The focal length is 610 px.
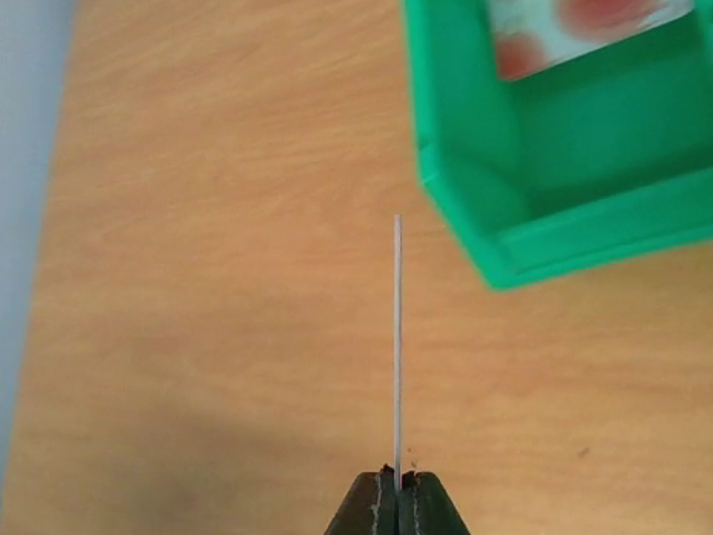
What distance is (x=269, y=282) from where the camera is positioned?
1.359 feet

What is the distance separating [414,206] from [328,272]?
72mm

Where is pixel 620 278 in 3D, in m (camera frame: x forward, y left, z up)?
(0.260, -0.117, -0.005)

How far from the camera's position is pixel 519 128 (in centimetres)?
30.7

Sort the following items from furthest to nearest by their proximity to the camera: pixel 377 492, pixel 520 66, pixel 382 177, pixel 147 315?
pixel 147 315
pixel 382 177
pixel 520 66
pixel 377 492

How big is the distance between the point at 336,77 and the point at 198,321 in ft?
0.67

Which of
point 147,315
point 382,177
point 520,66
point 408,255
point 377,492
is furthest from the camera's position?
point 147,315

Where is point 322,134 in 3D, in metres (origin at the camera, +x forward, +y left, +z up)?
(0.404, 0.022, 0.088)

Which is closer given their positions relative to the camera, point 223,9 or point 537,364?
point 537,364

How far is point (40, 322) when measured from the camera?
25.03 inches

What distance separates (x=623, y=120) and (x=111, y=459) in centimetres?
46.1

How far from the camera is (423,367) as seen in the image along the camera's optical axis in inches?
12.59

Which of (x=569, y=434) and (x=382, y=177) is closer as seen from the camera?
(x=569, y=434)

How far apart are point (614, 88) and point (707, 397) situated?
14.6 centimetres

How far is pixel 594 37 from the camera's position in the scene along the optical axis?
0.27m

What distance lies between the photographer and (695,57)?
25.5 centimetres

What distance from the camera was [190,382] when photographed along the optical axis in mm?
453

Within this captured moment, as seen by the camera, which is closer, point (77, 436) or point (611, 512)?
point (611, 512)

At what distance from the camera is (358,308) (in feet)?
1.17

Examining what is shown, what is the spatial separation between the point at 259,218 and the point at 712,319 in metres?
0.29

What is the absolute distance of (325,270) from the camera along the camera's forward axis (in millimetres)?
380

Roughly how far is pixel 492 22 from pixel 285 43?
188 mm

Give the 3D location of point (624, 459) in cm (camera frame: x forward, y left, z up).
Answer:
(24.5, -11.4, -8.1)
